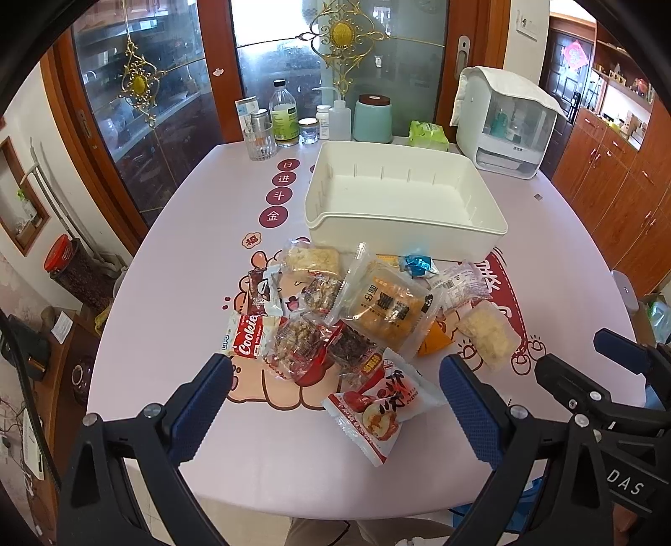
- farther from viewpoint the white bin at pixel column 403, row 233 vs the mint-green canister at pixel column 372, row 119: The mint-green canister
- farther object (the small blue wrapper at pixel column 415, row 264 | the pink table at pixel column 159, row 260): The pink table
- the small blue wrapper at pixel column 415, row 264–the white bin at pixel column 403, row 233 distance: 5 cm
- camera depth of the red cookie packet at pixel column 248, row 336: 32 cm
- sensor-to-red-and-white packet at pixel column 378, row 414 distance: 22 cm
